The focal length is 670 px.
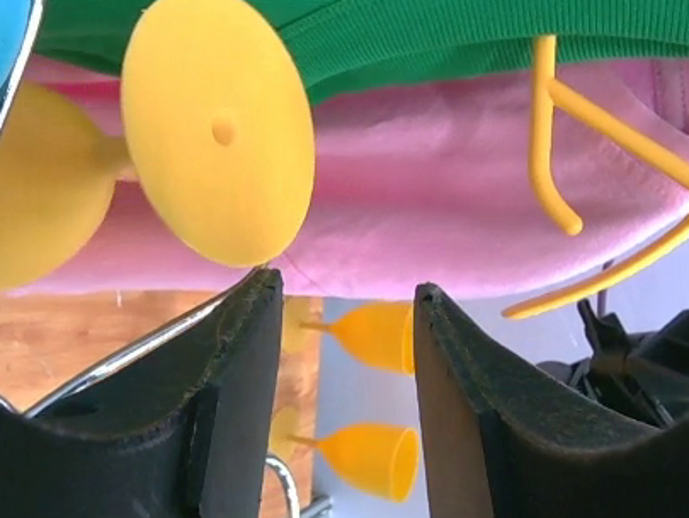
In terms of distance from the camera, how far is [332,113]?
26.4 centimetres

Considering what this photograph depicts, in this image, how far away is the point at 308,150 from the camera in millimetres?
197

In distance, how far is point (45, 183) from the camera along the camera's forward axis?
0.205 metres

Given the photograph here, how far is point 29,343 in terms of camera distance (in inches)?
20.18

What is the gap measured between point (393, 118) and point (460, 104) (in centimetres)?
2.6

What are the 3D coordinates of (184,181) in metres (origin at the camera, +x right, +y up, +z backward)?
(-0.038, 0.019, -0.159)

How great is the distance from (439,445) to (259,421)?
3.6 cm

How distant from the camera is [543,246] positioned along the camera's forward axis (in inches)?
8.94

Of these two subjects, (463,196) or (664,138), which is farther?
(463,196)

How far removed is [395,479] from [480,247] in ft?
1.945

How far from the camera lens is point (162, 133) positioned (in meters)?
0.152

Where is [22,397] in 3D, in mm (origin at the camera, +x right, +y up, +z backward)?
(-244, -105, -511)

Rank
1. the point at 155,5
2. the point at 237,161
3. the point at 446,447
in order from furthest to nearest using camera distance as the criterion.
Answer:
the point at 237,161 > the point at 155,5 > the point at 446,447

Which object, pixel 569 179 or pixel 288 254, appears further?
pixel 288 254

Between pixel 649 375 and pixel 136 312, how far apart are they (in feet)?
1.431

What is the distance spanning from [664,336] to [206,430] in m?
0.338

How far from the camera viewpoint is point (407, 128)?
249mm

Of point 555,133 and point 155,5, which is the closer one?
point 155,5

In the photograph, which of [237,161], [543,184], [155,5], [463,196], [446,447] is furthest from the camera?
[463,196]

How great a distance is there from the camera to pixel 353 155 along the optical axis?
265 millimetres

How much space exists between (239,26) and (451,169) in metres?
0.107

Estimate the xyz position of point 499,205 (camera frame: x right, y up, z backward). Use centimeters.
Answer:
(5.6, 2.0, -24.1)

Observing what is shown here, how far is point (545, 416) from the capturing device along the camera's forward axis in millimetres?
77
